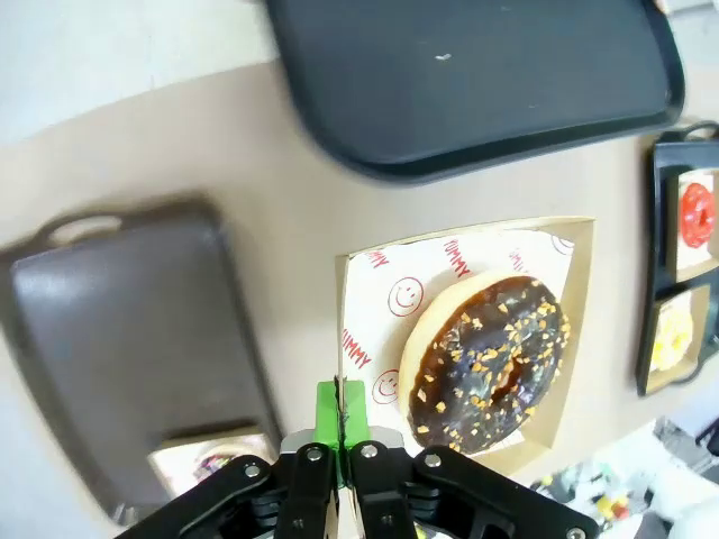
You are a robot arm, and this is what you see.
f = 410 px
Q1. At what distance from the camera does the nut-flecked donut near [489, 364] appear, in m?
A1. Along the camera's viewing axis, the nut-flecked donut near [489, 364] is 0.156 meters out.

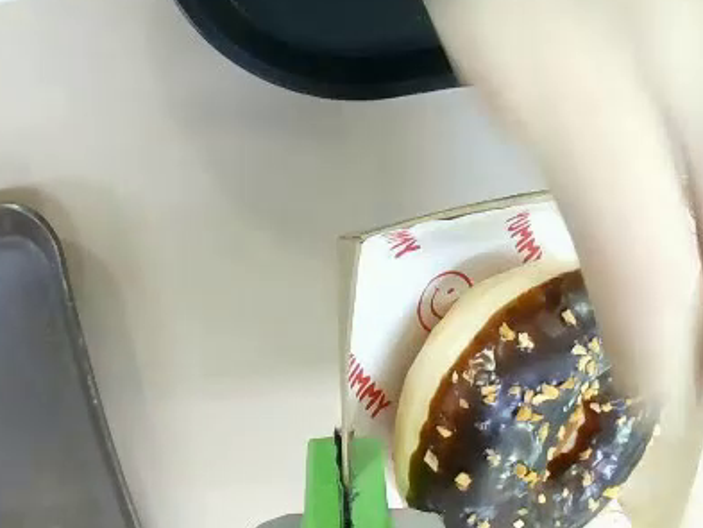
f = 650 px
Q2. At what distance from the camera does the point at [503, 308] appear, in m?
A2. Along the camera's viewing axis, the point at [503, 308] is 0.149 meters out.

